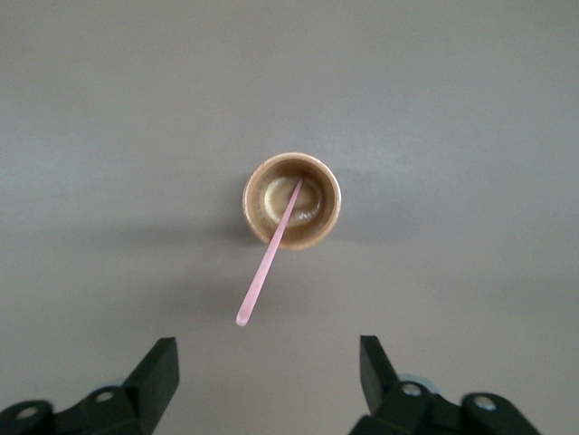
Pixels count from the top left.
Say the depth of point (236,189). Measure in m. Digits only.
0.413
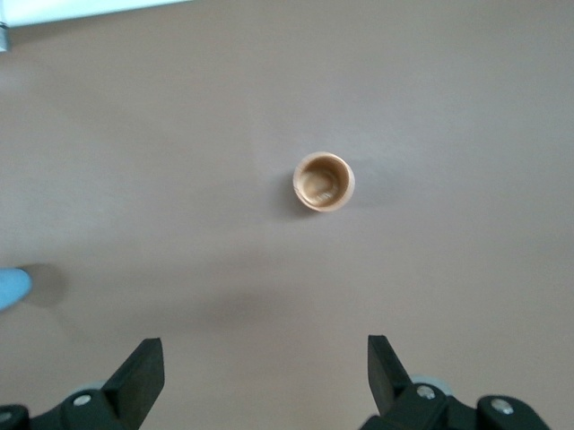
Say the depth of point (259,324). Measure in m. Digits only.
0.623
